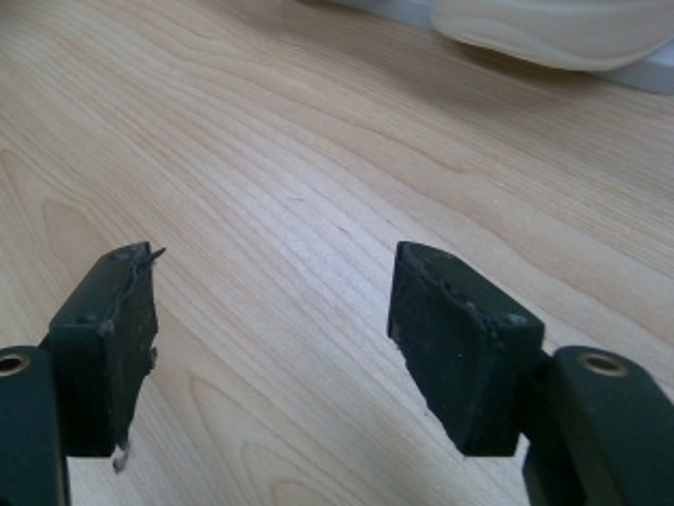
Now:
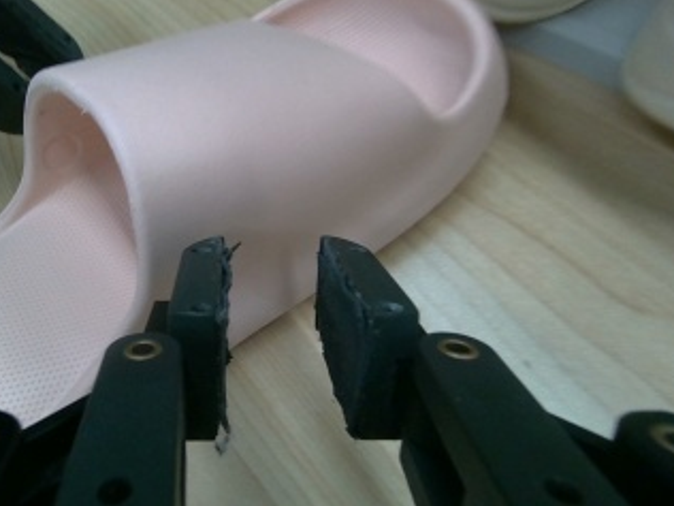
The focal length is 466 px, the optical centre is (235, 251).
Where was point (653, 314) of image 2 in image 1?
[470, 172]
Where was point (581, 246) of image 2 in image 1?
[421, 137]
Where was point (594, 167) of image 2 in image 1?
[427, 84]
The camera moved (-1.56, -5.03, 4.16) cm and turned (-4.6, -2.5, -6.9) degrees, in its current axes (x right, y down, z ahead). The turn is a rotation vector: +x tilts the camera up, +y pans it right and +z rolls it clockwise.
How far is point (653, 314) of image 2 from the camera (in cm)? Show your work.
In image 1: (470, 172)
Lens distortion: small
Without the rotation = (470, 172) rotated by (4.6, 2.5, 6.9) degrees = (510, 162)
Disparity in y = 162 − 314 = -152 px
Pixels from centre = 162 − 251 = -89 px
Depth = (focal length × move down − pixels from centre × move ahead) ÷ disparity = (466 × (-5.03) − (-89) × 4.16) ÷ (-152) = (-2343.98 − (-370.24)) ÷ (-152) = -1973.74 ÷ (-152) = 13.0 cm
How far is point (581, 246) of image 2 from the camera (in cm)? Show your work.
In image 1: (421, 137)
Lens distortion: small
Without the rotation = (421, 137) rotated by (4.6, 2.5, 6.9) degrees = (465, 120)
Disparity in y = 120 − 246 = -126 px
Pixels from centre = 120 − 251 = -131 px
Depth = (focal length × move down − pixels from centre × move ahead) ÷ disparity = (466 × (-5.03) − (-131) × 4.16) ÷ (-126) = (-2343.98 − (-544.96)) ÷ (-126) = -1799.02 ÷ (-126) = 14.3 cm
